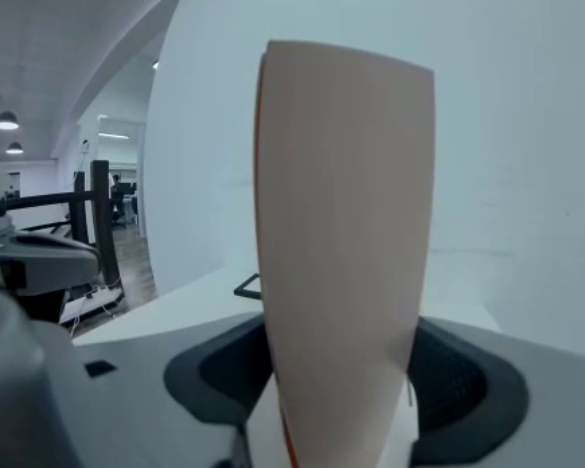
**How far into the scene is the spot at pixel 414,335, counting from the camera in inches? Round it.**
About 3 inches from the camera.

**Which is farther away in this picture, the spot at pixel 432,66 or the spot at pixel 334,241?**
Looks like the spot at pixel 432,66.

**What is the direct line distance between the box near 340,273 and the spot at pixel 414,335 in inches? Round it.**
I get 2 inches.

